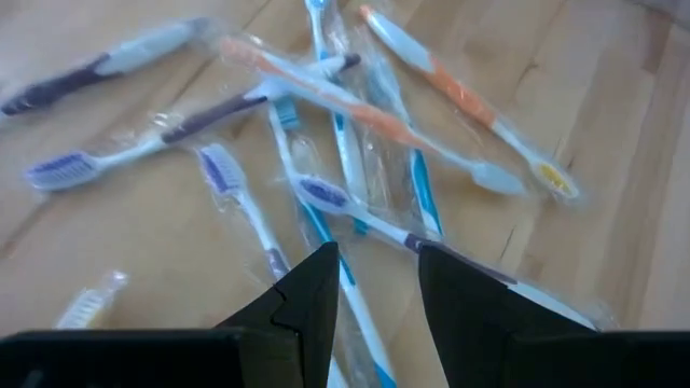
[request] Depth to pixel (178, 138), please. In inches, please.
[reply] approx. 7.6 inches
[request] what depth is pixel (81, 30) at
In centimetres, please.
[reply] approx. 21.1 centimetres
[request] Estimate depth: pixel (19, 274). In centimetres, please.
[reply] approx. 16.6 centimetres
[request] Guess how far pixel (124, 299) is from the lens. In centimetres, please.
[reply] approx. 16.8 centimetres
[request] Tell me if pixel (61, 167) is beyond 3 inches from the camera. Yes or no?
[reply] yes
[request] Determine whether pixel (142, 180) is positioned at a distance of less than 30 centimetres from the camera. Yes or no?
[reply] yes
